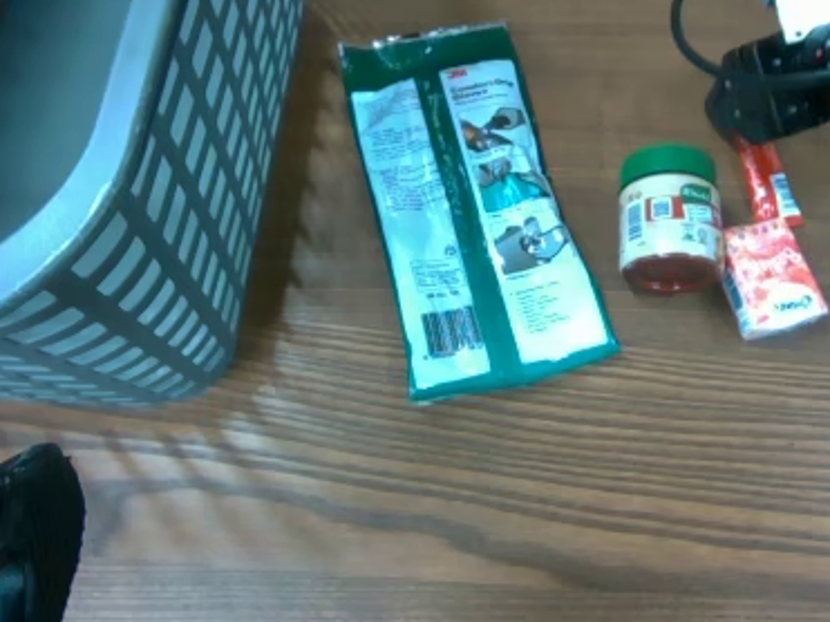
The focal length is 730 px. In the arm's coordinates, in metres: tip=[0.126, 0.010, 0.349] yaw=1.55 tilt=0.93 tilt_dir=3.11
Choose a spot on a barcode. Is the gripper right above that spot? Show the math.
Barcode: at (453, 330)
Spot straight below the gripper: (472, 571)
Offset right in the picture ≈ -0.015 m
Offset up in the picture ≈ 0.142 m
Picture right, in the arm's axes = (cos(yaw), sin(yaw)) = (cos(1.55), sin(1.55)) = (0.021, 1.000)
Picture up, in the arm's axes = (-sin(yaw), cos(yaw)) = (-1.000, 0.021)
Move = offset right · picture right + offset up · picture up = -0.015 · (0.021, 1.000) + 0.142 · (-1.000, 0.021) = (-0.142, -0.012) m
Goal = tip + move = (0.126, 0.010) + (-0.142, -0.012) = (-0.016, -0.002) m
Length of the move = √((-0.142)² + (-0.012)²) = 0.143 m
Lined up (within 0.02 m)? 0.143 ≥ 0.02, so no
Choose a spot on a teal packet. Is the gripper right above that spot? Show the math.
Teal packet: at (497, 291)
Spot straight below the gripper: (472, 571)
Offset right in the picture ≈ 0.013 m
Offset up in the picture ≈ 0.169 m
Picture right, in the arm's axes = (cos(yaw), sin(yaw)) = (cos(1.55), sin(1.55)) = (0.021, 1.000)
Picture up, in the arm's axes = (-sin(yaw), cos(yaw)) = (-1.000, 0.021)
Move = offset right · picture right + offset up · picture up = 0.013 · (0.021, 1.000) + 0.169 · (-1.000, 0.021) = (-0.169, 0.017) m
Goal = tip + move = (0.126, 0.010) + (-0.169, 0.017) = (-0.043, 0.027) m
Length of the move = √((-0.169)² + 0.017²) = 0.170 m
Lined up (within 0.02 m)? 0.170 ≥ 0.02, so no
